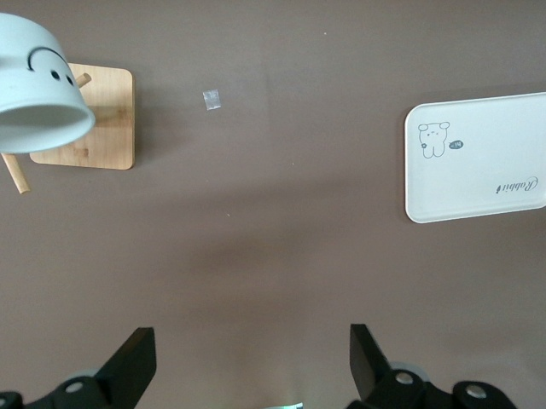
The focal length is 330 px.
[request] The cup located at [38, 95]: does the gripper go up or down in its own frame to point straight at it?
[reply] It's up in the gripper's frame.
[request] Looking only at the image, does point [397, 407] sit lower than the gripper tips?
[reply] Yes.
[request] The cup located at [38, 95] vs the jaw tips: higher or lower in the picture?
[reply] The cup located at [38, 95] is higher in the picture.
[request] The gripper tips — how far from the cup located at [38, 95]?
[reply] Close to 23.8 centimetres.
